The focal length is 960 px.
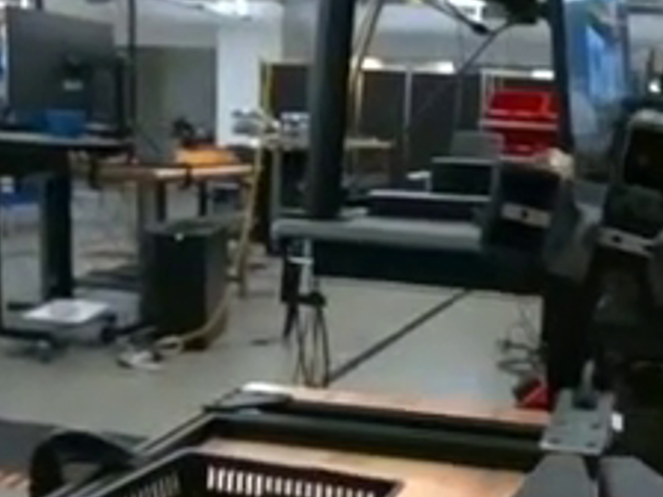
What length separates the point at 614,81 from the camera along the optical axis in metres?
1.186

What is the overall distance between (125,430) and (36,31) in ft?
6.000

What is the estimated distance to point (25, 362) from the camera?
430.8 cm

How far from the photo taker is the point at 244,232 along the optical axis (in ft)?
16.482

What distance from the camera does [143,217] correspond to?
4.959m

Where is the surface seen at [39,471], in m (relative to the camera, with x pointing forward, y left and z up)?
(0.717, 0.203, -0.161)

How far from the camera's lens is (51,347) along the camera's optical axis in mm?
4602

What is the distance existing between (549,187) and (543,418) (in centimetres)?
32.2

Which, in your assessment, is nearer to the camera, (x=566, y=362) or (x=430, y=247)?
(x=566, y=362)

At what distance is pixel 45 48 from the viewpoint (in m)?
4.362

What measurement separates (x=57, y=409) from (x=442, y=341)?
1.589 meters

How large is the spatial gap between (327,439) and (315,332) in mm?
573

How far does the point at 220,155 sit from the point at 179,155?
0.229 m

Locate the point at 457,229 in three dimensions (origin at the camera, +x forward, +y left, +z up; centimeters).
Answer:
(118.9, -15.9, 2.3)

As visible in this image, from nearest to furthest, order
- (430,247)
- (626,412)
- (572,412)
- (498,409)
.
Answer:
(626,412) < (572,412) < (498,409) < (430,247)

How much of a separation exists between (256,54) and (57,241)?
59.86 inches

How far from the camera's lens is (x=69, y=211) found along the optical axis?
15.693ft

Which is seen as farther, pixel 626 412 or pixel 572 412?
pixel 572 412

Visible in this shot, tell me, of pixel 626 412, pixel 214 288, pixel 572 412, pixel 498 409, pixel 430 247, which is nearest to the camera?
pixel 626 412

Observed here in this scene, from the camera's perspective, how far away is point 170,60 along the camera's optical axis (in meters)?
5.556

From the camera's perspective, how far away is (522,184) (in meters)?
0.597

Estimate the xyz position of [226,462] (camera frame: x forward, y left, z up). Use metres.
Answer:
(0.627, 0.065, -0.138)
